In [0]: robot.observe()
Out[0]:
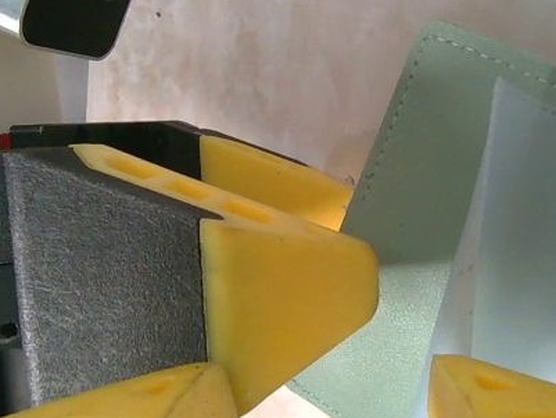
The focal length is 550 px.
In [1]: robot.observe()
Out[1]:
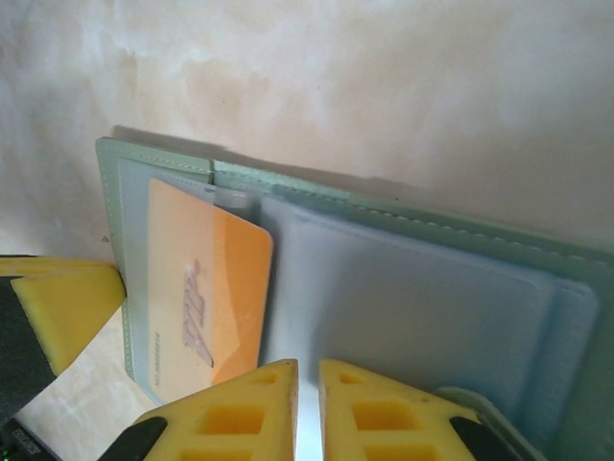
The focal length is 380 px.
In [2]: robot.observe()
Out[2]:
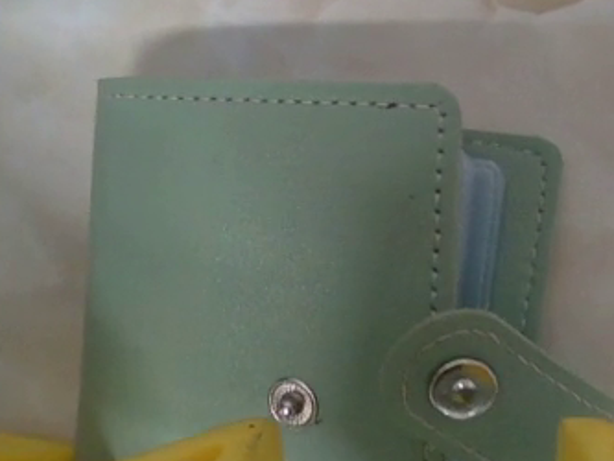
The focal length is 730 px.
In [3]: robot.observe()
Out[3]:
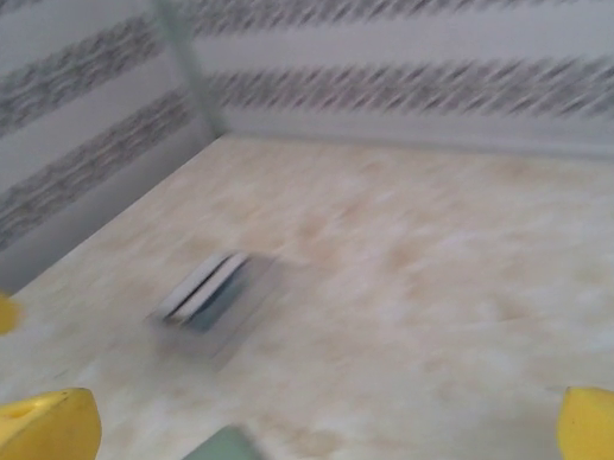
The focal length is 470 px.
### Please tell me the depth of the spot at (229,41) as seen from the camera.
about 79.7 cm

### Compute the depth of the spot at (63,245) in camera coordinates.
about 75.4 cm

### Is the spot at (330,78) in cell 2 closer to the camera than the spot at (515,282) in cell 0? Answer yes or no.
no

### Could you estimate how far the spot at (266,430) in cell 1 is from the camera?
about 6.1 cm

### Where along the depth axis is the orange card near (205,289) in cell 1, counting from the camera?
about 11.0 cm

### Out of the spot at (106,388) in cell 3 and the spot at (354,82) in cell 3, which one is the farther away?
the spot at (354,82) in cell 3

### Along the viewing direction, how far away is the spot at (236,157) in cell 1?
about 10.5 cm

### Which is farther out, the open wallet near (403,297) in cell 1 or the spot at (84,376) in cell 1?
the spot at (84,376) in cell 1

